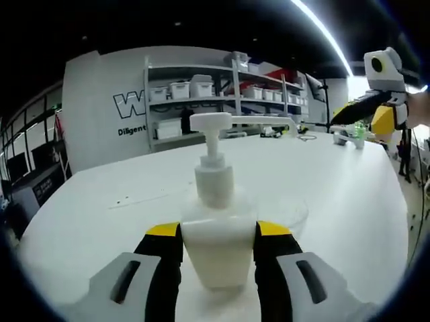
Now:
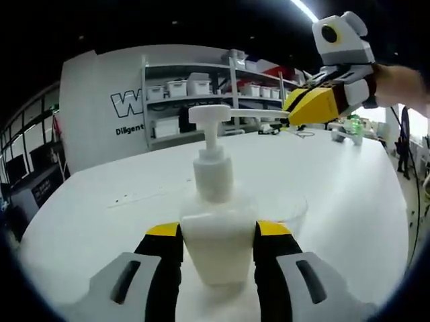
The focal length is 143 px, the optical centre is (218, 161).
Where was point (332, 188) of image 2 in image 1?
[333, 192]
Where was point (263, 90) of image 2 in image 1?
[266, 93]
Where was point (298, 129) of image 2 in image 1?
[300, 132]
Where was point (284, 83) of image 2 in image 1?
[287, 86]
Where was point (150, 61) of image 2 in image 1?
[153, 62]
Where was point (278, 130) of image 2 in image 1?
[280, 133]
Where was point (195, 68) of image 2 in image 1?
[197, 69]
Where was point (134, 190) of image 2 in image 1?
[136, 191]
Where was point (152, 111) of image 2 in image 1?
[154, 112]
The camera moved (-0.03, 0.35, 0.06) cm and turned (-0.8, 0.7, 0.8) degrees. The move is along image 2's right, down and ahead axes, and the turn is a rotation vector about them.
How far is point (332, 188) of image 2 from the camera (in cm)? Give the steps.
Match in image 1: (333, 192)
Lens distortion: too large to triangulate
Depth ≈ 28.8 cm
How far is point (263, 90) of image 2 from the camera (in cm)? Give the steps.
Match in image 1: (266, 93)
Lens distortion: too large to triangulate
Depth ≈ 273.6 cm
